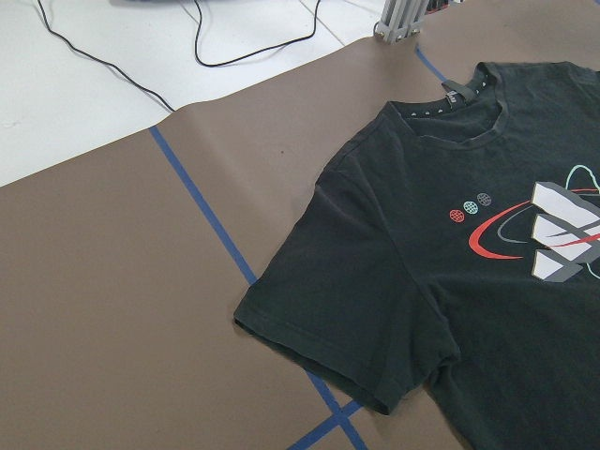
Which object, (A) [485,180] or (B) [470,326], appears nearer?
(B) [470,326]

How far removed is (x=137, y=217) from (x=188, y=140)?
0.394 feet

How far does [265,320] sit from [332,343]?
7.0cm

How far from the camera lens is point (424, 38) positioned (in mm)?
673

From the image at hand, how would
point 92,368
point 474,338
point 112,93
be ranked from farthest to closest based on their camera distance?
point 112,93, point 474,338, point 92,368

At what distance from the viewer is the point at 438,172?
548mm

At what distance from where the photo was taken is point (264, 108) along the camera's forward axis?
0.578 metres

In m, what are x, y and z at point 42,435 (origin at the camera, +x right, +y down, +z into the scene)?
(-0.224, 0.181, 0.376)

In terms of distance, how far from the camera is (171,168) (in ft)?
1.706

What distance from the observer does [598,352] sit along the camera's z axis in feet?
1.490

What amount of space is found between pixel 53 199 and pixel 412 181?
0.417 metres

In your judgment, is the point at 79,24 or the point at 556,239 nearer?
the point at 556,239

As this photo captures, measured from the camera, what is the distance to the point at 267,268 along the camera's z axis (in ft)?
1.526

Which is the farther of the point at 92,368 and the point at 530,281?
the point at 530,281

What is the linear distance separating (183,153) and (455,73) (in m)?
0.411

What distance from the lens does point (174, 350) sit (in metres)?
0.421

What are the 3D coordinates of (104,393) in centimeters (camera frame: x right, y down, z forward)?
(-17.9, 15.1, 39.7)

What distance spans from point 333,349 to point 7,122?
59.6cm

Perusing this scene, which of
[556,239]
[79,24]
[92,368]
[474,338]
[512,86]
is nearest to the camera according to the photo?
[92,368]

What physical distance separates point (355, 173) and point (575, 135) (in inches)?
12.90

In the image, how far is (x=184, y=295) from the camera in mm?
447

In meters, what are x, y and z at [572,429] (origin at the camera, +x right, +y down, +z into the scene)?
(0.261, 0.194, 0.415)

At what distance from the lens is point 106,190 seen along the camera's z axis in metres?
0.498
